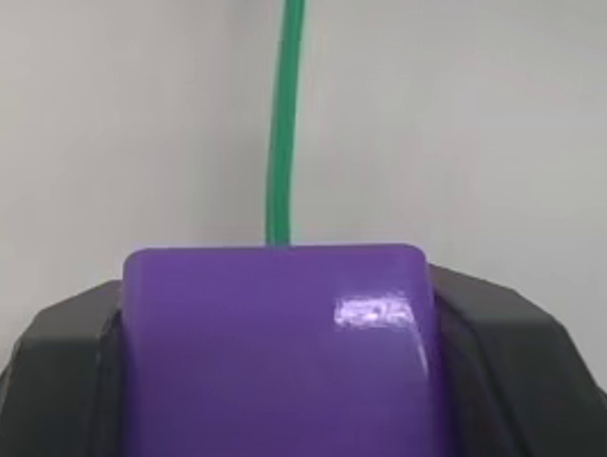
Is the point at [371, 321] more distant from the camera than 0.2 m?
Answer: no
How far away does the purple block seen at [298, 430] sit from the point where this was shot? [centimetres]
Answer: ~7.6 cm
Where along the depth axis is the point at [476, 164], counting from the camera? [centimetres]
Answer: ~11.5 cm
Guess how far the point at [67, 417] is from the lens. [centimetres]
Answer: ~6.7 cm
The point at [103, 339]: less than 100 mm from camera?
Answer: yes
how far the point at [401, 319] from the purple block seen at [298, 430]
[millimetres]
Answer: ~14 mm
